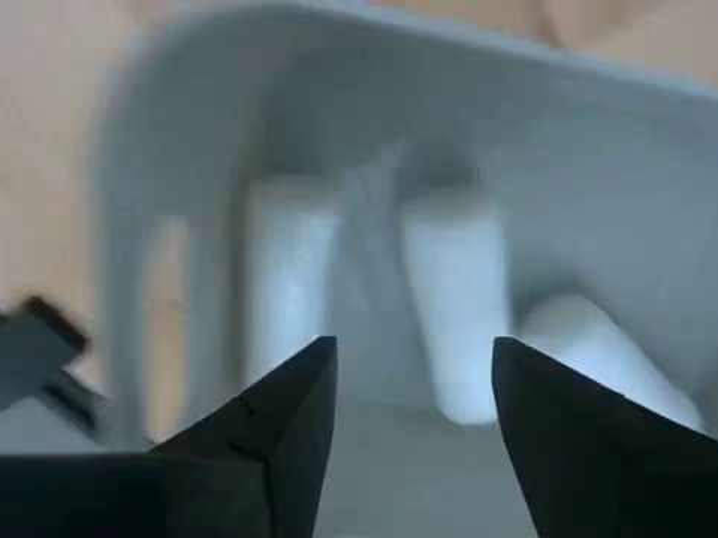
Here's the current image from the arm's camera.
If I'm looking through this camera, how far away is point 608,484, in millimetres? 64 millimetres.
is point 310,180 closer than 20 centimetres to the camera Yes.
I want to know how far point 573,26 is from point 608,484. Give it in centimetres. 11.7 centimetres.
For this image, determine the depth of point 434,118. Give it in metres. 0.141 metres.
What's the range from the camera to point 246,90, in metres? 0.139 metres.
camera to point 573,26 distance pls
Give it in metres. 0.128 metres.
